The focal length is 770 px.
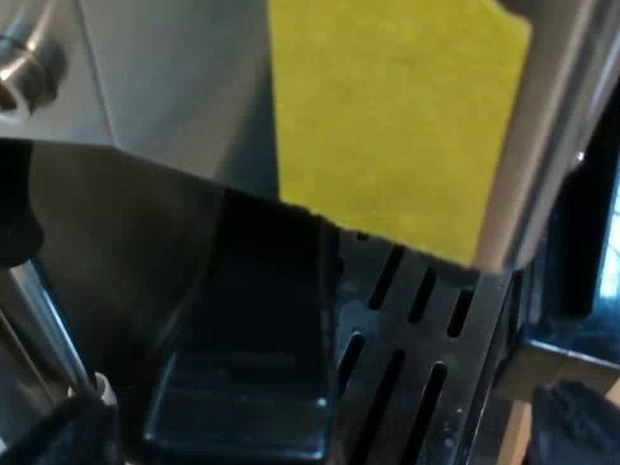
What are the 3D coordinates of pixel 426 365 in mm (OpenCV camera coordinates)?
(42, 48, 276)

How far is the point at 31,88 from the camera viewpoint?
9.9 cm

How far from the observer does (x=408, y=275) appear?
0.997 feet

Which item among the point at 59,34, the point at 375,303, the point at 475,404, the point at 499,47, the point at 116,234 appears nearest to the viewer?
the point at 499,47

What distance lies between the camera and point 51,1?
0.091m

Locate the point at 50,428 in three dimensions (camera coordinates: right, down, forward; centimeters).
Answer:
(-3.5, 2.6, 10.3)

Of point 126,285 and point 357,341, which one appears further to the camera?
point 357,341

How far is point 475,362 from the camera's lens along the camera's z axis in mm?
278

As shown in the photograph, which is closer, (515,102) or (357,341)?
(515,102)

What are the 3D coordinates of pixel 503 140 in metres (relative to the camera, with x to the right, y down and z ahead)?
(0.020, -0.009, 0.080)

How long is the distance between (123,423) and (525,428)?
0.545 feet

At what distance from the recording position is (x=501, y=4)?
0.231 feet

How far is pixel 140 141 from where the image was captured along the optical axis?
102 mm

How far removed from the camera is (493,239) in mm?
90

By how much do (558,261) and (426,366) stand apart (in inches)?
4.73

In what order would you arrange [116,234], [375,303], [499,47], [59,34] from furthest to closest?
[375,303]
[116,234]
[59,34]
[499,47]

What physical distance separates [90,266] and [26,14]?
13.3 centimetres

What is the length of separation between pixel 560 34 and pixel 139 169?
0.174 metres

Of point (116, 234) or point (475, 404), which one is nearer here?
point (116, 234)

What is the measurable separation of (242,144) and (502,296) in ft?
0.724

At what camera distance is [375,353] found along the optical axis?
0.914ft

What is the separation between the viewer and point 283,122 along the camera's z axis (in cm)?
9.2

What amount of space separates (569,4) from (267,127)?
3.7cm
